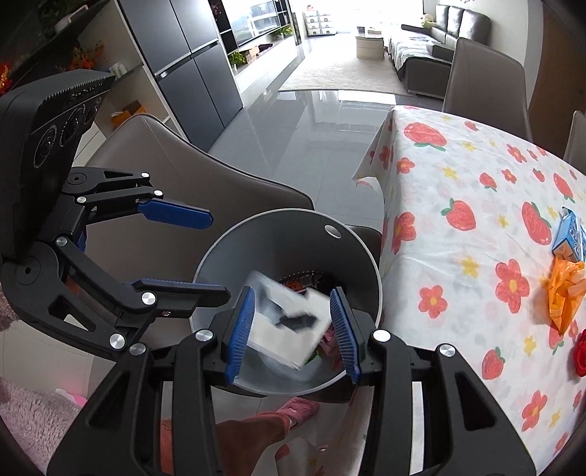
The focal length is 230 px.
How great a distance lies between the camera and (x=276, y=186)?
54.3cm

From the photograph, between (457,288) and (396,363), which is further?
(457,288)

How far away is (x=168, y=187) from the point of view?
1.333 ft

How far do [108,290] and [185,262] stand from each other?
41.2cm

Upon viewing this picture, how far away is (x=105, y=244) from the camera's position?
0.308m

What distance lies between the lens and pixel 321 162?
1.410 meters

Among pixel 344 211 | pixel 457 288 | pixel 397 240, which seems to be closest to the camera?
pixel 457 288

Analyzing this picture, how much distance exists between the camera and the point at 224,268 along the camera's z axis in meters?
0.309

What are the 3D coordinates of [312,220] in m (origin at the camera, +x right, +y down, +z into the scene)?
(0.025, -0.023, 0.297)

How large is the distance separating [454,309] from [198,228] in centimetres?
25.2

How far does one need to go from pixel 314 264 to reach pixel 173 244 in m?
0.297

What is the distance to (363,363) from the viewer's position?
0.068 meters

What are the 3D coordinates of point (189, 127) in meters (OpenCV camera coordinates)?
(-0.765, -0.816, 1.408)

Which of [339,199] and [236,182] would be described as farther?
[339,199]

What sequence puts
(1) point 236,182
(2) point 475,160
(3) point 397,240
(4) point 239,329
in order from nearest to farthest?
(4) point 239,329 < (3) point 397,240 < (2) point 475,160 < (1) point 236,182

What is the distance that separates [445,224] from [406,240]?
0.199 ft

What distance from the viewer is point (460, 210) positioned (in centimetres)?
23.2

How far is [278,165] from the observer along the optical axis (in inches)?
57.81

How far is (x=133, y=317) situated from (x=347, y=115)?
6.437 ft

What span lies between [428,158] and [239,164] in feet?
4.743

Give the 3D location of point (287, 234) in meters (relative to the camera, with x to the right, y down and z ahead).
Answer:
(-0.008, -0.005, 0.333)

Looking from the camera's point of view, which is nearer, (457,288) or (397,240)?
(457,288)

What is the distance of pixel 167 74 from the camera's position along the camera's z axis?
103.7cm
